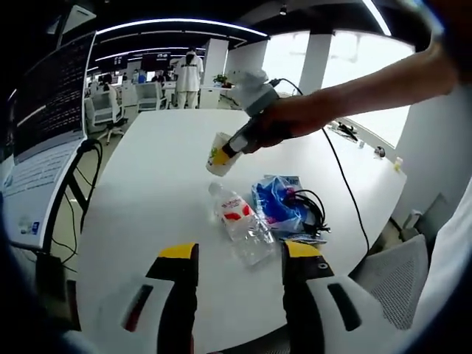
From the plastic bottle at [249, 234] to the paper cup at [220, 169]: what is the 3D move in camera-relative left/right, up/down and forward/back?
Options: 5.5 centimeters to the right; 10.6 centimeters down; 6.8 centimeters forward | 5.5 centimeters to the left; 10.6 centimeters up; 6.8 centimeters forward | 5.5 centimeters to the right; 10.6 centimeters up; 6.8 centimeters forward | 5.5 centimeters to the left; 10.6 centimeters down; 6.8 centimeters forward
5.5 centimeters to the left; 10.6 centimeters up; 6.8 centimeters forward

Is the plastic bottle under 7.8 centimeters wide?
Options: Yes | No
Yes

